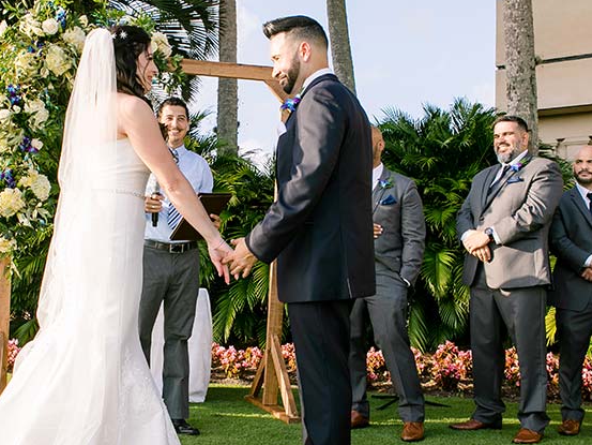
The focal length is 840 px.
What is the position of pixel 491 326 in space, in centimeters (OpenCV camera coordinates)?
(140, 75, 619)

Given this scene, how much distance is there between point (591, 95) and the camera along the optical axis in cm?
1390

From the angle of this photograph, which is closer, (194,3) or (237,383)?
(237,383)

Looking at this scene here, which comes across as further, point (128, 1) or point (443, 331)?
point (128, 1)

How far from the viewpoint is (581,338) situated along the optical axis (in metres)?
6.26

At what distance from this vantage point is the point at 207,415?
6587 millimetres

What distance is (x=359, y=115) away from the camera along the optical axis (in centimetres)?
401

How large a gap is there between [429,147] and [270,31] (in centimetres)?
529

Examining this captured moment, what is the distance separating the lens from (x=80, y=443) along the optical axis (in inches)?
140

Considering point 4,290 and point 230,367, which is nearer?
point 4,290

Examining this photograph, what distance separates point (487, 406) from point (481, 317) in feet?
2.10

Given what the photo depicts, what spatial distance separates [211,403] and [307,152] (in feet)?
12.9

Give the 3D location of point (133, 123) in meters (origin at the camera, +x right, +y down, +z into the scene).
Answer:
(-0.77, -0.46, 3.90)

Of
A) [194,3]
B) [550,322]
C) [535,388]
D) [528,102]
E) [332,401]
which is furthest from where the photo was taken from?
[194,3]

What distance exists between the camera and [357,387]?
641 centimetres

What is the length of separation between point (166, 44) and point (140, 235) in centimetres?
259

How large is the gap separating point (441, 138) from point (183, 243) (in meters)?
4.11

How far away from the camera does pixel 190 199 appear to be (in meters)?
4.03

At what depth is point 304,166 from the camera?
3802 millimetres

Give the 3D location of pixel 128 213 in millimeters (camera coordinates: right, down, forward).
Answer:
(-808, -42, 4013)

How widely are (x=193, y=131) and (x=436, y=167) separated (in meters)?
3.82

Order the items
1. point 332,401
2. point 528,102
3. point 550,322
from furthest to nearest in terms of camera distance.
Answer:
point 528,102 > point 550,322 > point 332,401

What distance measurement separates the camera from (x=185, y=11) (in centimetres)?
1467
